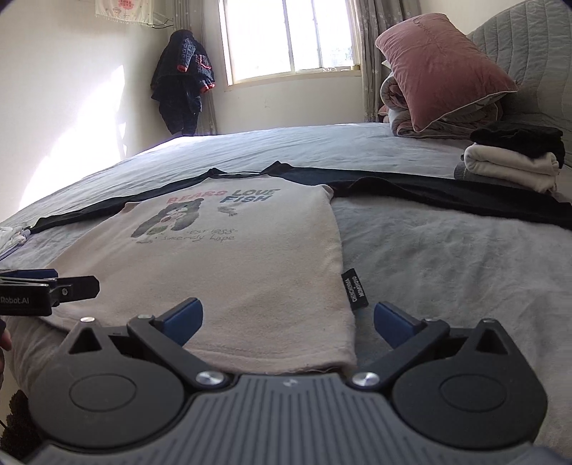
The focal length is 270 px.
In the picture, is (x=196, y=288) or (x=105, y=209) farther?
(x=105, y=209)

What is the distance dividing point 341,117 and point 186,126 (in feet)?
5.056

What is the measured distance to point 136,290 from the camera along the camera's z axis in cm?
21.1

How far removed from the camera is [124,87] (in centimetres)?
183.3

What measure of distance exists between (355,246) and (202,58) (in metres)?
2.835

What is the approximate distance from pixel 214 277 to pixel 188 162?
0.728 metres

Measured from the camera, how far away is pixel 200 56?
215.9cm

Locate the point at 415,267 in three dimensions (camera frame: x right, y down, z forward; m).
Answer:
(0.105, 0.025, 0.201)

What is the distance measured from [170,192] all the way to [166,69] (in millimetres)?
2419

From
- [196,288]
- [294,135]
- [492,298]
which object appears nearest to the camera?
[492,298]

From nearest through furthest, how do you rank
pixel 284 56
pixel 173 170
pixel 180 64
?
1. pixel 173 170
2. pixel 180 64
3. pixel 284 56

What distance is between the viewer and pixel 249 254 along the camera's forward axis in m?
0.249

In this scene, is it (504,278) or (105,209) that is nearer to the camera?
(504,278)

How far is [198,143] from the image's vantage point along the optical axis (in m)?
1.423

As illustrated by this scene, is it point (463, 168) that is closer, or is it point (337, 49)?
point (463, 168)

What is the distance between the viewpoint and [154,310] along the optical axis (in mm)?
185

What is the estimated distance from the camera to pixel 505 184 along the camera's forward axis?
1.064 ft

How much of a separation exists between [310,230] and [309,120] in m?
2.517

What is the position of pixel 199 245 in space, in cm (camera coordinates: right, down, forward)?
(-9.5, 0.9, 27.6)

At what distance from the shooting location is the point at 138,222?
369 mm

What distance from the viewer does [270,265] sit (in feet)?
0.747

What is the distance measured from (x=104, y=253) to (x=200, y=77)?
256.4cm

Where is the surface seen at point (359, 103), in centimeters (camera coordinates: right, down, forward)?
(69.7, -129.8, 229.2)
